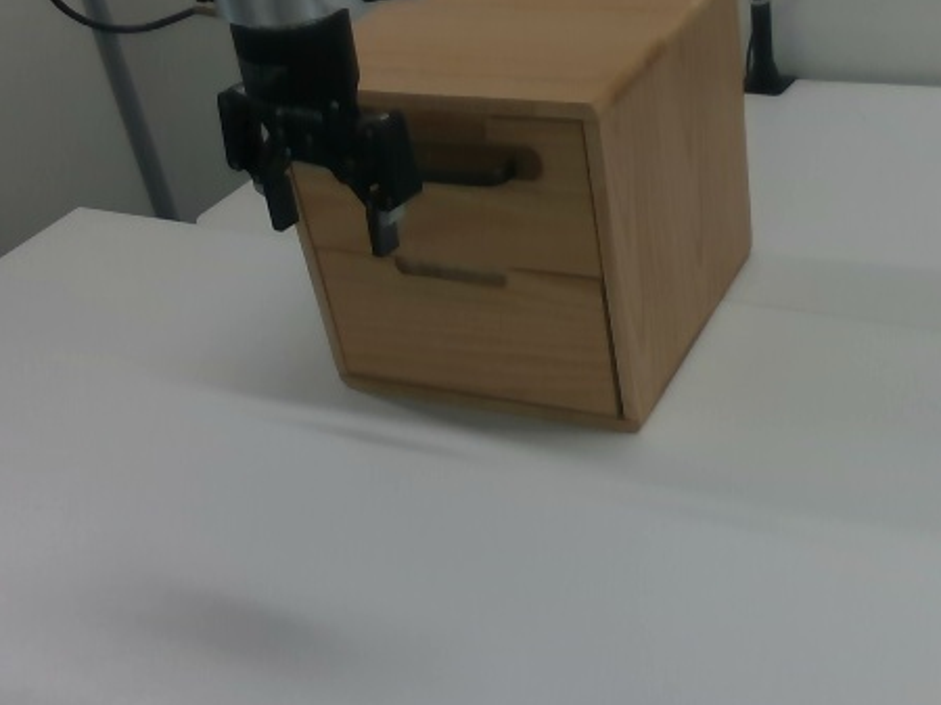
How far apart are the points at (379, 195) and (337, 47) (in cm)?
10.0
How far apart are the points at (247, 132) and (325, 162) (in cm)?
8.2
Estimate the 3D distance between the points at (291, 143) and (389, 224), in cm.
8.5
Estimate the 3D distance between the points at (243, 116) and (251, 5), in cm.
12.2
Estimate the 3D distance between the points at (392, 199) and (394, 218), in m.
0.03
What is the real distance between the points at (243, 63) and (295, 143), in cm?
6.9
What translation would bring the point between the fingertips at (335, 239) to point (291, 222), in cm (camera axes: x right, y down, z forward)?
-3.6, -1.4, 2.1
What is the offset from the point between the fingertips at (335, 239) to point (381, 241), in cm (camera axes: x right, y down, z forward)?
3.8, 0.4, -3.5
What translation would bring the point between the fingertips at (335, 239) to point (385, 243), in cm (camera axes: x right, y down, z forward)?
4.1, 0.6, -3.5
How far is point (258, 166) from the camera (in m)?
0.88
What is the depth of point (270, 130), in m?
0.84
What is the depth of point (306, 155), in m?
0.85
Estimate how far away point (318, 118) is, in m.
0.83
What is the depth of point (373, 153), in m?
0.81
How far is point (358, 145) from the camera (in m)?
0.85
